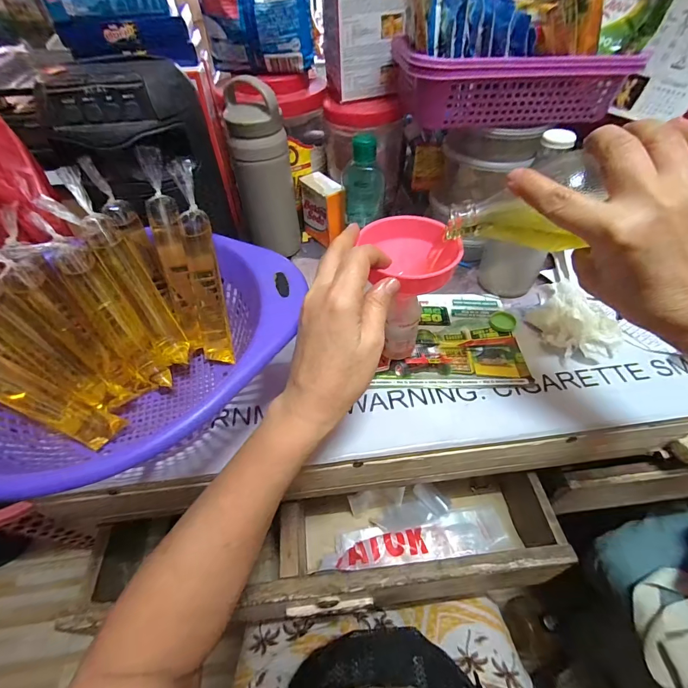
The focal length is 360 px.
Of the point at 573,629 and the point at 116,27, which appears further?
the point at 573,629

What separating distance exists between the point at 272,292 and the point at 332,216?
0.734 feet

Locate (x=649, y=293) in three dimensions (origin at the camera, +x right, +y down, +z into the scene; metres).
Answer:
(0.182, -0.030, 0.213)

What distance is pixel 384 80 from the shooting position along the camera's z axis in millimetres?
415

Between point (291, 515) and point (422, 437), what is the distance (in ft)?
0.533

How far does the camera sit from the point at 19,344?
0.295 m

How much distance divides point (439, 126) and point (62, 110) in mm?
340

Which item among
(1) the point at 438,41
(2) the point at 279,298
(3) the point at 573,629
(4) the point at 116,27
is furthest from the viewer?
(3) the point at 573,629

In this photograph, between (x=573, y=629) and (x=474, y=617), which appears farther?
(x=573, y=629)

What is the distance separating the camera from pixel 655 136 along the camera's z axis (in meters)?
0.212

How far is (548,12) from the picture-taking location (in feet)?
0.967

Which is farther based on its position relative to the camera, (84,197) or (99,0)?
(99,0)

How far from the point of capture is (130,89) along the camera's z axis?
305mm

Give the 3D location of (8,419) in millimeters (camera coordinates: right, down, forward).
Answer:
(-270, 61, 289)

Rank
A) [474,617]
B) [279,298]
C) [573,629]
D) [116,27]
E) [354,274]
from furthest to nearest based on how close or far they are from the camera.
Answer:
[573,629] > [474,617] > [116,27] > [279,298] > [354,274]

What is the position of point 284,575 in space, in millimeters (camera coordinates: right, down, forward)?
(-56, 218, 338)

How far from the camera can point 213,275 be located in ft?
1.156

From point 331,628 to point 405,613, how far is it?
0.119 meters

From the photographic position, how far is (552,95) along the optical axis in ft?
1.128

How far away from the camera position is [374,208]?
0.460 m

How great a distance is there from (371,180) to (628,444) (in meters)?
0.402

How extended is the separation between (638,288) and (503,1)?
0.856ft

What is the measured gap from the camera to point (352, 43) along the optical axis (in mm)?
381
